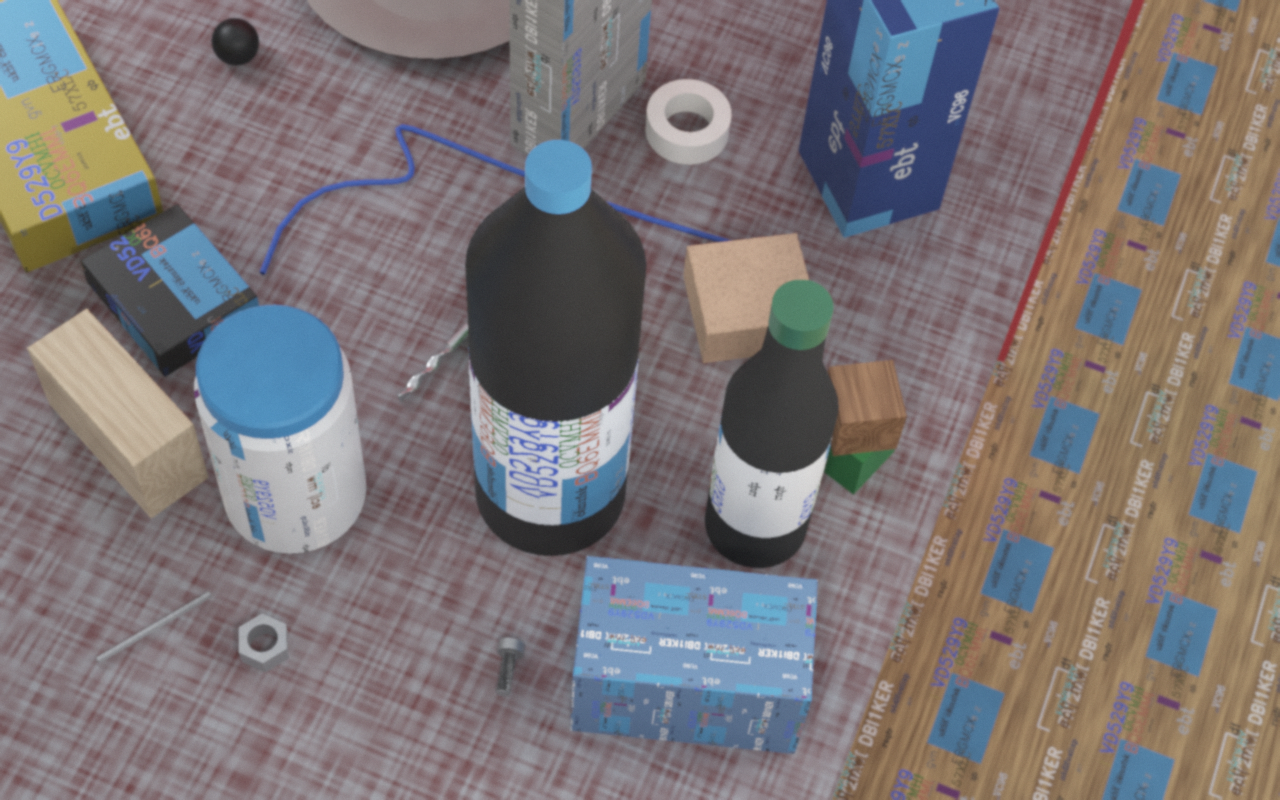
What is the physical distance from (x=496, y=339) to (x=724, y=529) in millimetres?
225

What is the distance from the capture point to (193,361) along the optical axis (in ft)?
4.021

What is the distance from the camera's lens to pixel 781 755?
3.667 feet

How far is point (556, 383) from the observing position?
3.299 ft

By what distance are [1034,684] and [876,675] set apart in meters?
0.909

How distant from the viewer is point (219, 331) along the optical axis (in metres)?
1.067

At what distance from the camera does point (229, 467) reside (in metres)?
1.086

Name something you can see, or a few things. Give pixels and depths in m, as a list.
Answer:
- ball (235,41): 1.316 m
- block (119,412): 1.133 m

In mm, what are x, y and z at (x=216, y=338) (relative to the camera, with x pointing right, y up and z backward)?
(-220, 32, -1065)

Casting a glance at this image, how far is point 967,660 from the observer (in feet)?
6.621

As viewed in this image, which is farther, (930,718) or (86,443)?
(930,718)

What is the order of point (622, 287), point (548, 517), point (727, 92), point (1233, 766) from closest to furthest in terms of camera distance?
point (622, 287)
point (548, 517)
point (727, 92)
point (1233, 766)

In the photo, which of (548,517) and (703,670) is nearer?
(703,670)

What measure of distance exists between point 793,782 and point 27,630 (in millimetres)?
430

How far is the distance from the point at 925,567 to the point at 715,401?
88.9cm

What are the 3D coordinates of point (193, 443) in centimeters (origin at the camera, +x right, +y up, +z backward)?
(-25.0, -2.4, -114.7)

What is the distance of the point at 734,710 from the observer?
42.21 inches

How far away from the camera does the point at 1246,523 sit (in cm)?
211.1
